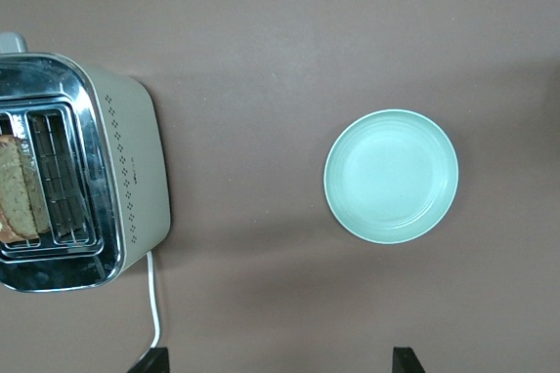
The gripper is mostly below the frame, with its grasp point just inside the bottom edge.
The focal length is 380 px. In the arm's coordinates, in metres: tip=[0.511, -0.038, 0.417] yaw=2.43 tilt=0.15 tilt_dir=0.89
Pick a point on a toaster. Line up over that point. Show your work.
Toaster: at (82, 120)
Where the gripper would land: (298, 187)
Error right in the image ≈ -0.212 m
Error up in the image ≈ 0.104 m
Image right, in the arm's axes = (cos(yaw), sin(yaw)) = (cos(2.43), sin(2.43)) = (-0.757, 0.653)
Image up, in the arm's axes = (-sin(yaw), cos(yaw)) = (-0.653, -0.757)
Move = error right × image right + error up × image up = -0.212 × (-0.757, 0.653) + 0.104 × (-0.653, -0.757) = (0.093, -0.217) m
Goal = tip + move = (0.511, -0.038) + (0.093, -0.217) = (0.604, -0.255) m
Distance to move = √(0.093² + (-0.217)²) = 0.236 m
Already lined up (within 0.02 m)? 0.236 ≥ 0.02, so no
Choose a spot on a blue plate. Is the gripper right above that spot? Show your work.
Blue plate: at (391, 169)
Where the gripper would land: (298, 187)
Error right in the image ≈ 0.142 m
Error up in the image ≈ 0.026 m
Image right, in the arm's axes = (cos(yaw), sin(yaw)) = (cos(2.43), sin(2.43)) = (-0.757, 0.653)
Image up, in the arm's axes = (-sin(yaw), cos(yaw)) = (-0.653, -0.757)
Move = error right × image right + error up × image up = 0.142 × (-0.757, 0.653) + 0.026 × (-0.653, -0.757) = (-0.124, 0.073) m
Goal = tip + move = (0.511, -0.038) + (-0.124, 0.073) = (0.387, 0.035) m
Distance to move = √((-0.124)² + 0.073²) = 0.144 m
Lined up (within 0.02 m)? 0.144 ≥ 0.02, so no
